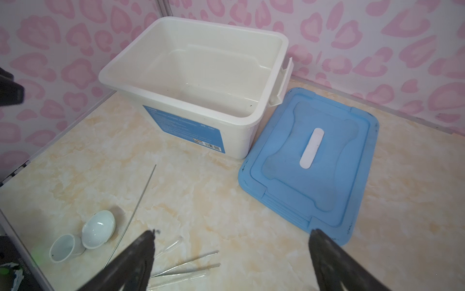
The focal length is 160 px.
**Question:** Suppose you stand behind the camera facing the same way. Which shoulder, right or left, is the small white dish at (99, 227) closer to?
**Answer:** Left

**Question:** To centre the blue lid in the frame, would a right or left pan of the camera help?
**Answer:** Right

